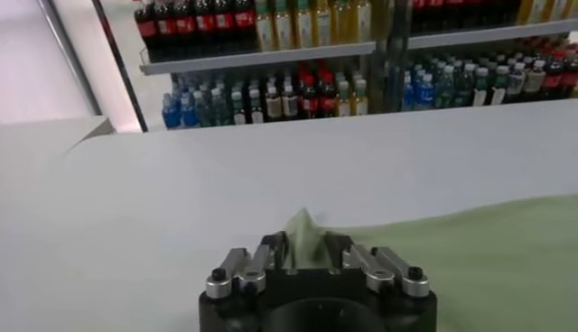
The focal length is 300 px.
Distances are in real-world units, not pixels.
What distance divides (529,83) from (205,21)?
3.834ft

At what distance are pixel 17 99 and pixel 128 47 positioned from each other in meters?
1.13

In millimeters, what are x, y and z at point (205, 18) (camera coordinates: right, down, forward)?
(-285, -497, 972)

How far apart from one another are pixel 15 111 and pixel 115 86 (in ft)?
2.00

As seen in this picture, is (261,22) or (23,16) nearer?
(261,22)

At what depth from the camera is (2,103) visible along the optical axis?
1.71 meters

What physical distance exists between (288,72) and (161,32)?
18.34 inches

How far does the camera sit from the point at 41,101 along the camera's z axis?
1.72 metres

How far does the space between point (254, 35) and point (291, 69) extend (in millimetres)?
200

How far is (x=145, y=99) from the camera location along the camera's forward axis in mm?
1229

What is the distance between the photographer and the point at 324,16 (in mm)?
1031

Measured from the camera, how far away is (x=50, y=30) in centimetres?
151.4

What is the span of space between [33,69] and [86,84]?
0.26 m

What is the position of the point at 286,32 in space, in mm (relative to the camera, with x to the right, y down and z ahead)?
(-18, -483, 1041)

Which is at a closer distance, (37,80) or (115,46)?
(115,46)

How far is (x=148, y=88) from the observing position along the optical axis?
1221mm

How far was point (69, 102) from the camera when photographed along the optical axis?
1.74 meters

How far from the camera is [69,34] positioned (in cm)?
157.7

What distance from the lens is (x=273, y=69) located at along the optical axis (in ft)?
3.87

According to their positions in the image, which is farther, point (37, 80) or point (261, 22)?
point (37, 80)

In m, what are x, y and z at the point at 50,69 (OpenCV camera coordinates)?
(-1.340, -0.550, 1.626)
